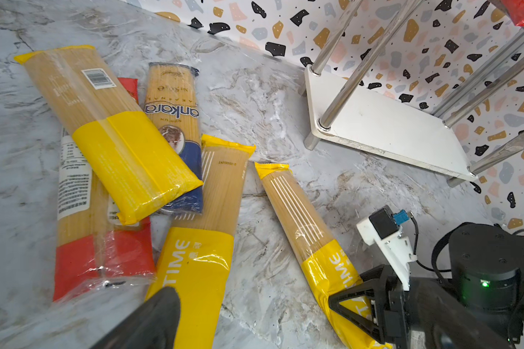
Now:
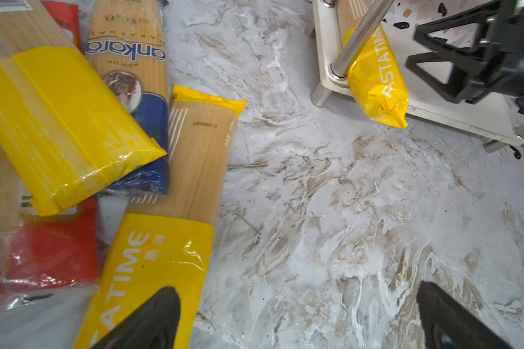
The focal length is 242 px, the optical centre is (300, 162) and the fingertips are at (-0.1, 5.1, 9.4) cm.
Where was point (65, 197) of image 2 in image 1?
[142, 211]
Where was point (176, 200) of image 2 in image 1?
[208, 217]
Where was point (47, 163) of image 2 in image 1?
[131, 189]
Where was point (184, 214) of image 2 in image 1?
[214, 228]
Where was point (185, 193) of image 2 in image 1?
[214, 212]
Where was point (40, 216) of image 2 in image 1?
[124, 224]
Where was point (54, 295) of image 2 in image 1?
[125, 283]
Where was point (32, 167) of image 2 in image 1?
[122, 191]
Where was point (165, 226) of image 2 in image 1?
[201, 235]
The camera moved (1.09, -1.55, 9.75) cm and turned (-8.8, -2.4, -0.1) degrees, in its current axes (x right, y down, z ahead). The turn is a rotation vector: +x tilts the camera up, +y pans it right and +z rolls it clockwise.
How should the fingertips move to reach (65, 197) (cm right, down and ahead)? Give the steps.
In image 1: (142, 211)
Lens distortion: small
Without the rotation = (142, 211) rotated by (8.8, 2.4, 0.1) degrees = (159, 172)
Shift in x = 159 - 65 = 94 px
Pixels from centre = 159 - 300 = -141 px
Depth = (focal length · move right - pixels from centre · move ahead) / shift = (242 · 1.09 - (-141) · 9.75) / 94 = (263.78 - (-1374.75)) / 94 = 1638.53 / 94 = 17.4 cm
Right of the camera ≈ -16.9 cm
Down from the camera ≈ 2.2 cm
Offset = (right, down, depth) - fingertips = (-16.9, 2.2, 17.4) - (-0.1, 5.1, 9.4) = (-16.8, -2.9, 8.0) cm
Between the fingers? no
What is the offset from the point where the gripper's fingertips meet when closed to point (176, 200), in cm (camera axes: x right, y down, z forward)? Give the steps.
In image 1: (208, 217)
Lens distortion: small
Without the rotation = (208, 217) rotated by (8.8, 2.4, 0.1) degrees = (221, 178)
Shift in x = 221 - 176 = 45 px
Pixels from centre = 221 - 300 = -79 px
Depth = (focal length · move right - pixels from centre · move ahead) / shift = (242 · 1.09 - (-79) · 9.75) / 45 = (263.78 - (-770.25)) / 45 = 1034.03 / 45 = 23.0 cm
Right of the camera ≈ -11.8 cm
Down from the camera ≈ 3.3 cm
Offset = (right, down, depth) - fingertips = (-11.8, 3.3, 23.0) - (-0.1, 5.1, 9.4) = (-11.7, -1.8, 13.6) cm
Between the fingers? no
